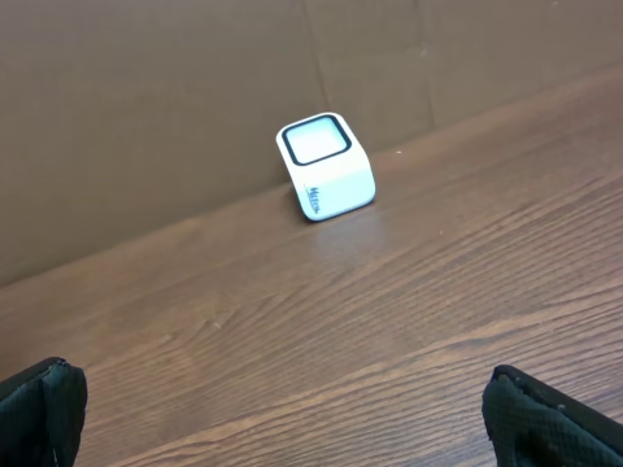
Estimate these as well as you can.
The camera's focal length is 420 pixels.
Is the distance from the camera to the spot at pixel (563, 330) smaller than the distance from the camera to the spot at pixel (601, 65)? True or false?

True.

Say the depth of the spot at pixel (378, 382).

29.2 centimeters.

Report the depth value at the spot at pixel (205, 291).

44.1 centimeters.

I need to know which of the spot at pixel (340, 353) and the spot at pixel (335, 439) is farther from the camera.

The spot at pixel (340, 353).

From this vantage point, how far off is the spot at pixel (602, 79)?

62.5 centimeters.

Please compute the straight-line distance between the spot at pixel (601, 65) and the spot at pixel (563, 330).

55.2 centimeters.

